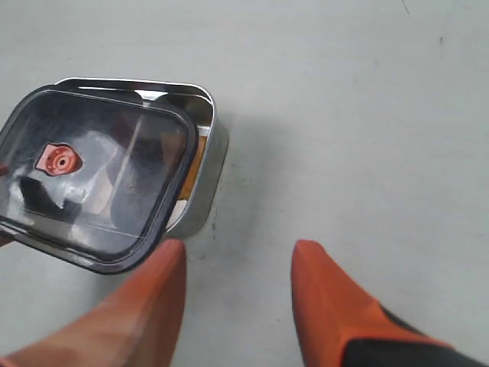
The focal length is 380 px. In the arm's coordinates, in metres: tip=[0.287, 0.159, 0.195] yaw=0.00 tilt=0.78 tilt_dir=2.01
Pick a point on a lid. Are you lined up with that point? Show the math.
Lid: at (97, 160)
Going straight down, the gripper lands at: (336, 288)
Error right in the image ≈ -0.159 m
Error up in the image ≈ 0.090 m
Image right, in the arm's axes = (cos(yaw), sin(yaw)) = (cos(0.00), sin(0.00)) = (1.000, 0.000)
Image up, in the arm's axes = (-sin(yaw), cos(yaw)) = (0.000, 1.000)
Move = error right × image right + error up × image up = -0.159 × (1.000, 0.000) + 0.090 × (0.000, 1.000) = (-0.159, 0.090) m
New position = tip + move = (0.287, 0.159) + (-0.159, 0.090) = (0.128, 0.249) m
Distance to move = √((-0.159)² + 0.090²) = 0.183 m
Lined up (within 0.02 m)? 0.183 ≥ 0.02, so no
